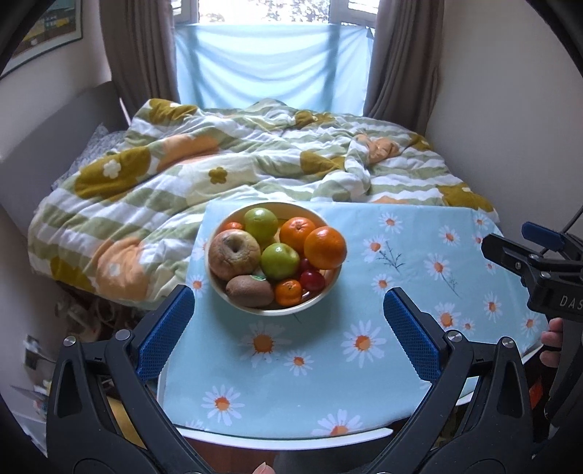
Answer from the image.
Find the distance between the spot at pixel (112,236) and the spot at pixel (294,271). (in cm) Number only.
63.6

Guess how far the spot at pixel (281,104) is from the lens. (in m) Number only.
1.221

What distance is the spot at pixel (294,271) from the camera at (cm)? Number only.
29.4

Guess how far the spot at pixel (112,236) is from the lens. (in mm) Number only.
556

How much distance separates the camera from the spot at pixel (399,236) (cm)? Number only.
38.9

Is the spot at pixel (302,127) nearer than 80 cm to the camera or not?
nope

